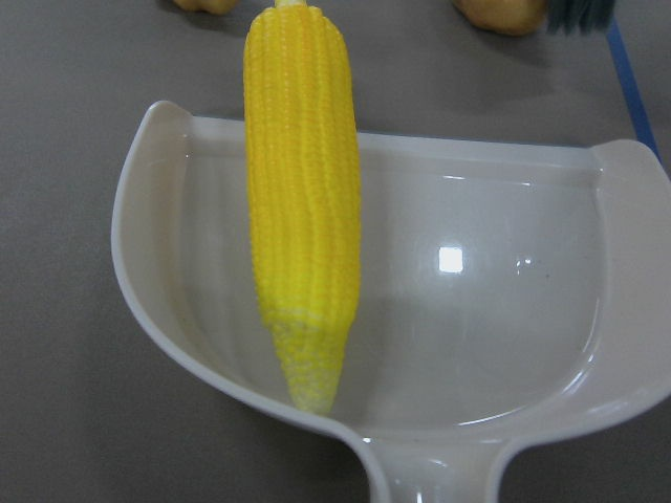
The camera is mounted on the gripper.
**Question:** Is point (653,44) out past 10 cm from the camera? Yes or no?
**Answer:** Yes

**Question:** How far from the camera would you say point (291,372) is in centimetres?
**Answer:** 18.5

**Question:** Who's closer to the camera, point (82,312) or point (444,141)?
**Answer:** point (82,312)

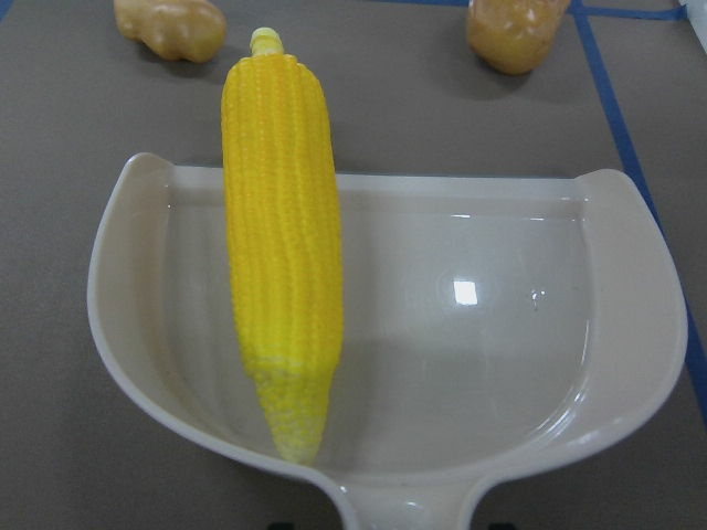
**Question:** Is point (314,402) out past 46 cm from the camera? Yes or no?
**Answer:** No

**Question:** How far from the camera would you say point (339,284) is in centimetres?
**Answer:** 21.3

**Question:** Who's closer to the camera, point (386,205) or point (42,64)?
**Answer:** point (386,205)

